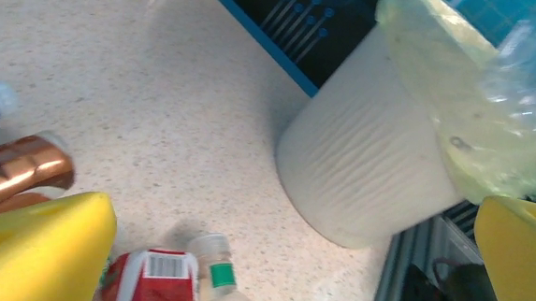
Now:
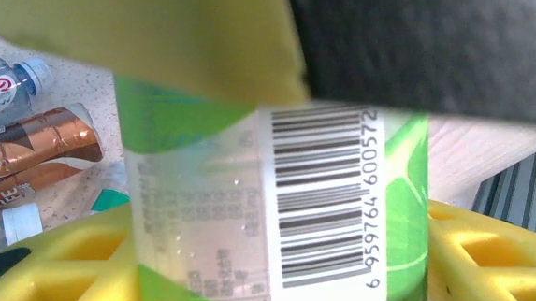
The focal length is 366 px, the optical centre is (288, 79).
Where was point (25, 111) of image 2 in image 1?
out of view
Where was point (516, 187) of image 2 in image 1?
[418, 238]
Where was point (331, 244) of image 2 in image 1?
out of view
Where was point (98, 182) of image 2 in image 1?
hidden
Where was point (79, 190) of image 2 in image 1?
hidden
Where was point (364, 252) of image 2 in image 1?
out of view
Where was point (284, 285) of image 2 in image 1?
out of view
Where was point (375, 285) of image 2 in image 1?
out of view
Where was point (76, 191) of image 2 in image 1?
hidden
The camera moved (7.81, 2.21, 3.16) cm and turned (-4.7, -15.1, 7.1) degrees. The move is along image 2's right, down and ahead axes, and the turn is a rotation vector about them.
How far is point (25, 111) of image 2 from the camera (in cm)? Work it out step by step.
Same point in image 1: out of view, so can't triangulate
Estimated depth ~ 32.7 cm
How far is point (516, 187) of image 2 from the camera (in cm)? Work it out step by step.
Same point in image 1: (418, 238)
Lens distortion: small
With the camera's turn undone = (418, 238) rotated by (4.7, 15.1, -7.1) degrees = (554, 199)
Parallax in x = 554 - 516 = 38 px
Pixels from centre = 554 - 288 = 266 px
Depth = (focal length * move right - pixels from centre * move ahead) / parallax = (366 * 7.81 - 266 * 3.16) / 38 = (2858.46 - 840.56) / 38 = 2017.9 / 38 = 53.1 cm
